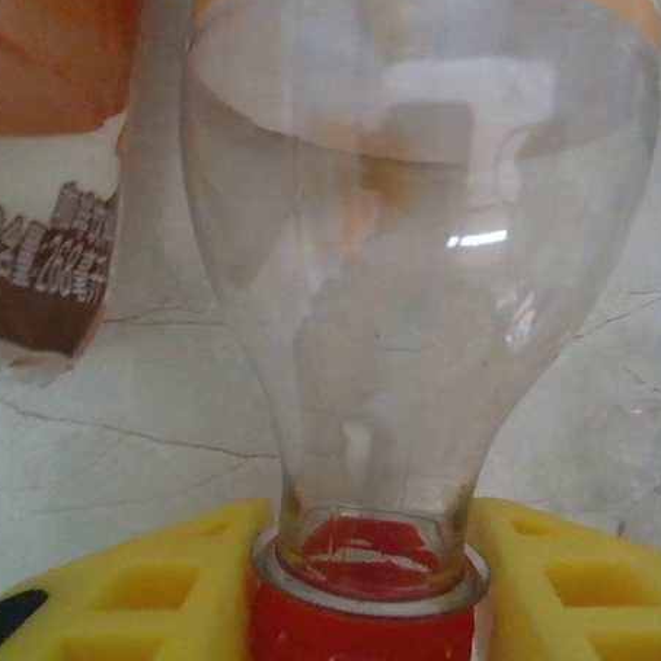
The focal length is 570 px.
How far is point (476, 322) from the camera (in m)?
0.075
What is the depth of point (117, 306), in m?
0.100
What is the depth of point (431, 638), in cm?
6.7
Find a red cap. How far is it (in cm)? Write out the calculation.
Position in the image: (291, 631)
Endpoints: (251, 620), (473, 620)
Size in the image = 473 - 251 = 222 px
Real size ≈ 2.9 cm
Depth = focal length × real size / size in the image = 570 × 2.9 / 222 = 7.4 cm
